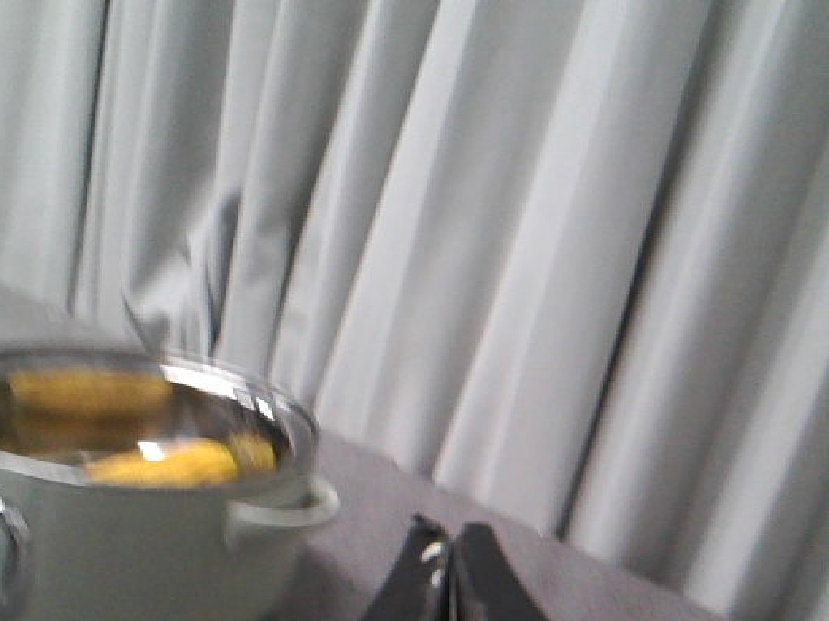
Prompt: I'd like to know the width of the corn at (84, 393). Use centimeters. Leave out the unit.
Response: 3.6

